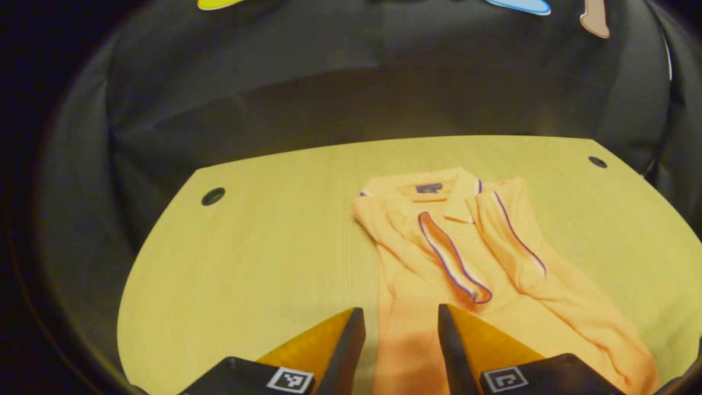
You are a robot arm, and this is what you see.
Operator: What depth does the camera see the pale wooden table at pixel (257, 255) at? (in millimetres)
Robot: 274
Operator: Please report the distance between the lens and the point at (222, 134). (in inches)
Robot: 19.9
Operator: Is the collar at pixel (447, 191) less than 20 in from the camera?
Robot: Yep.
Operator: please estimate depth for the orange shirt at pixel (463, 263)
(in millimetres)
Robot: 198
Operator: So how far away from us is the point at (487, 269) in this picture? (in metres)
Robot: 0.202
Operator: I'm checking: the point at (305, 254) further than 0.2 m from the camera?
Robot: Yep.
